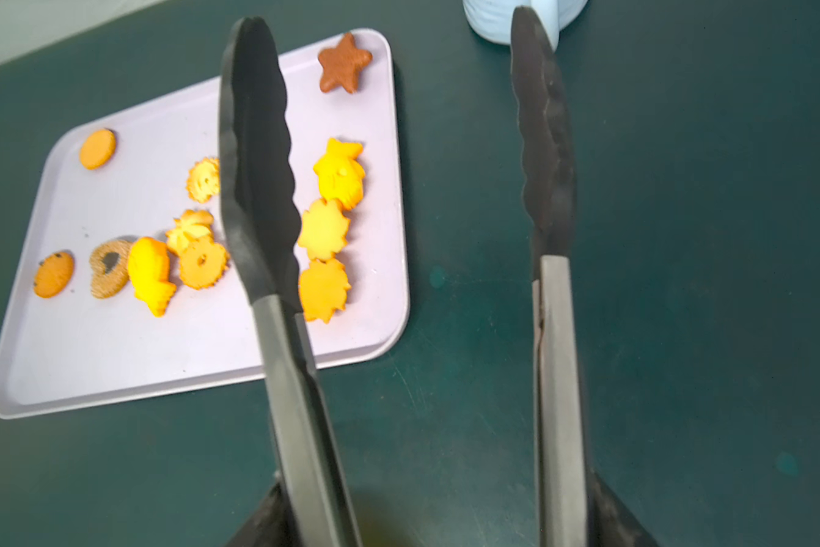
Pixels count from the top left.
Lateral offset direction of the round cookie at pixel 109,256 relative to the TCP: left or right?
Left.

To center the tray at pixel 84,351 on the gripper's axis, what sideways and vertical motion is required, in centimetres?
Left 30.3 centimetres, then down 13.1 centimetres.

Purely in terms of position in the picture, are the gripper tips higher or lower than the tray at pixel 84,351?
Lower.

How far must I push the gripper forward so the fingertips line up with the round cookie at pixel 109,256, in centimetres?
27.0 centimetres.

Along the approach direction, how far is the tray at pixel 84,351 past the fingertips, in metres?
0.218 metres.

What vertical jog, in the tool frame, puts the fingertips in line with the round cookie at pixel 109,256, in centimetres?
Down 7.2 centimetres.

